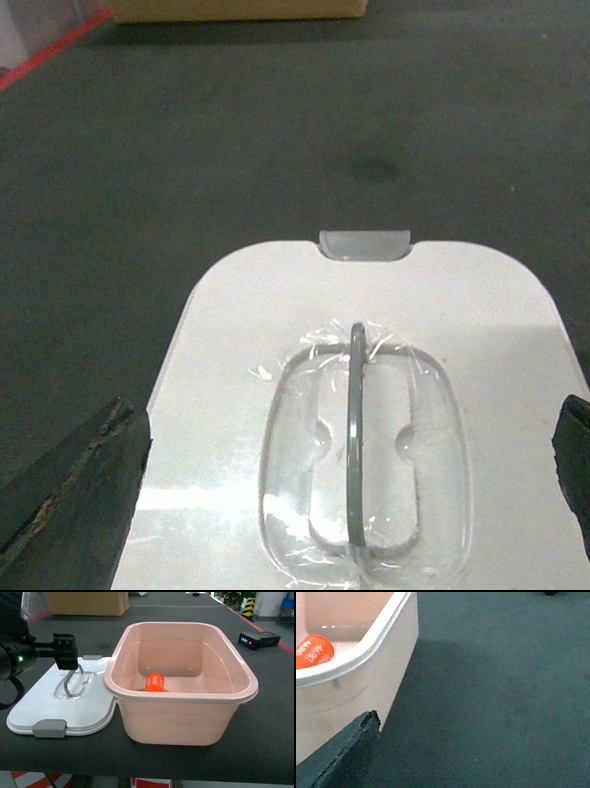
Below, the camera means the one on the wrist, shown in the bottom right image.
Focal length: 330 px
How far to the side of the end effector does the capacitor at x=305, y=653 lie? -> 26.2 cm to the left, approximately.
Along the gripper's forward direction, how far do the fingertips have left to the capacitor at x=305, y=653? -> 32.0 cm more.
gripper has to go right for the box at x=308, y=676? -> no
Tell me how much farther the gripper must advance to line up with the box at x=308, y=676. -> Approximately 11.4 cm.
